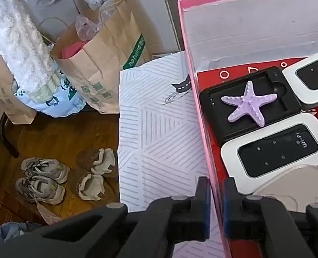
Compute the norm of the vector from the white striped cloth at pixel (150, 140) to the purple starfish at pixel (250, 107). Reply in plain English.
In the real scene, the white striped cloth at pixel (150, 140) and the purple starfish at pixel (250, 107) are separated by 10.6 centimetres, point to point.
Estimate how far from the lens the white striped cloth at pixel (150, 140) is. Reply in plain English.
Seen from the camera, the white striped cloth at pixel (150, 140) lies at a depth of 30.7 centimetres.
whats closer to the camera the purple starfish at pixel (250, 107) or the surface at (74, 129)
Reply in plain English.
Of the surface at (74, 129) and the purple starfish at pixel (250, 107), the one nearer the lens is the purple starfish at pixel (250, 107).
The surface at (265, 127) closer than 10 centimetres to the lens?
no
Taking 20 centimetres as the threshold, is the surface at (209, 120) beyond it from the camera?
yes
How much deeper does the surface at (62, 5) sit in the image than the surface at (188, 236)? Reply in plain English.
The depth offset of the surface at (62, 5) relative to the surface at (188, 236) is 102.8 centimetres.
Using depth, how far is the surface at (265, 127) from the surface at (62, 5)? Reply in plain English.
The estimated distance from the surface at (62, 5) to the surface at (265, 127) is 113.2 centimetres.
